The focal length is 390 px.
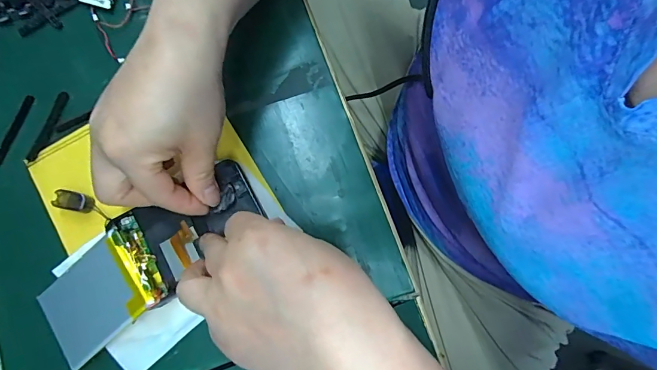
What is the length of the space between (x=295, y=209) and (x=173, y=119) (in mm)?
112

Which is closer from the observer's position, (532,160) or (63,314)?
(532,160)

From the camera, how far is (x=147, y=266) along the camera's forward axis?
0.277 meters

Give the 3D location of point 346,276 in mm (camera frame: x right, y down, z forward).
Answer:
(9, 47, 198)

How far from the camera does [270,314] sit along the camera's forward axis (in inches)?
7.44

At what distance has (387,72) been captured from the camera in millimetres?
487

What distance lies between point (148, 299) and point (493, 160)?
24.7 cm

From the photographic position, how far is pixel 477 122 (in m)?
0.259

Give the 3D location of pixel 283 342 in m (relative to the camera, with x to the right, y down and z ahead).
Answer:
(-0.022, 0.077, 0.189)

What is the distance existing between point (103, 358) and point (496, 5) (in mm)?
342

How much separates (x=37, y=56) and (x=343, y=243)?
300 mm

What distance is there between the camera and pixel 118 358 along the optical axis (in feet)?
0.900

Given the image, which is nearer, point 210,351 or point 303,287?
point 303,287

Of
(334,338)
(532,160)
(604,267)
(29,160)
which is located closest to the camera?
(334,338)

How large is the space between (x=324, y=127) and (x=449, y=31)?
0.114m

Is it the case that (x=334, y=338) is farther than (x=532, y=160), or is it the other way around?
(x=532, y=160)

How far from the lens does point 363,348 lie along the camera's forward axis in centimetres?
18.1

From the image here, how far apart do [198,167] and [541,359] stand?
424 millimetres

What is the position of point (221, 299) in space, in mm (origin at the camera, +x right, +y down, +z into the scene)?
(-54, 58, 197)

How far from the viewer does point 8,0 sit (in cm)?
33.3

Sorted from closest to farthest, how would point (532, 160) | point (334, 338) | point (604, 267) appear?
1. point (334, 338)
2. point (604, 267)
3. point (532, 160)

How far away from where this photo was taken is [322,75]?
318 millimetres

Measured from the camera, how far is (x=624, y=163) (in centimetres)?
19.2
